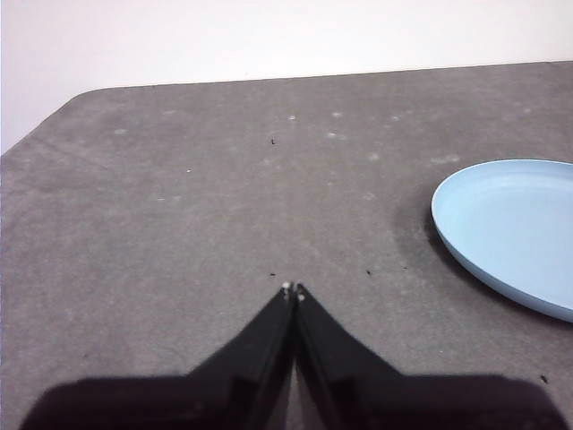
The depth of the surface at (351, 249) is 32.7 cm.
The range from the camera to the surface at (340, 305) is 27.7 cm.
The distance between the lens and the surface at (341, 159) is 46.2 cm.
